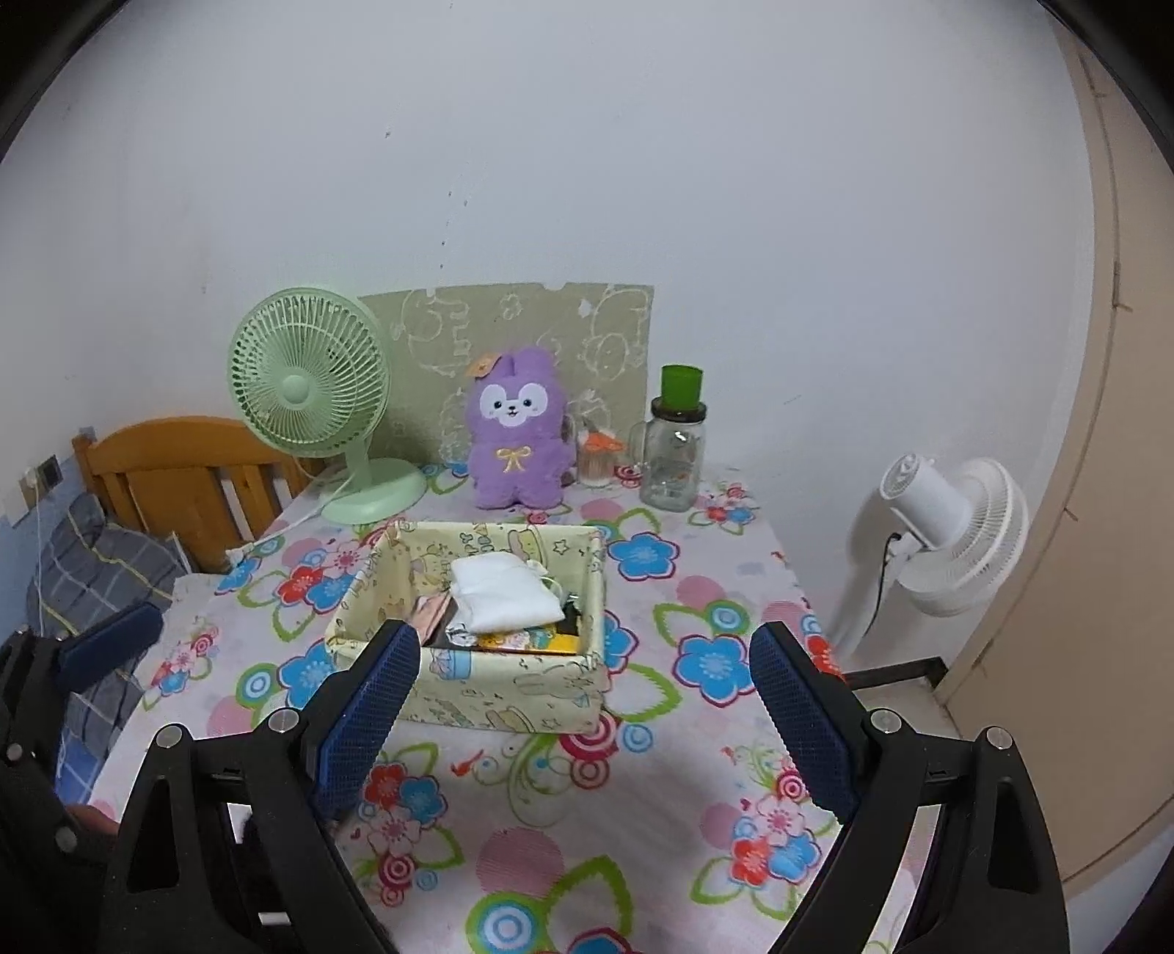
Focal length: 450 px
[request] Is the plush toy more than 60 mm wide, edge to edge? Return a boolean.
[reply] True
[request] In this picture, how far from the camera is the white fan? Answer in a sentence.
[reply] That's 530 mm.
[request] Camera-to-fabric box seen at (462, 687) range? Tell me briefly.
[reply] Somewhere near 281 mm.
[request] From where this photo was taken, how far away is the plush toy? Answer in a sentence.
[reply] The depth is 577 mm.
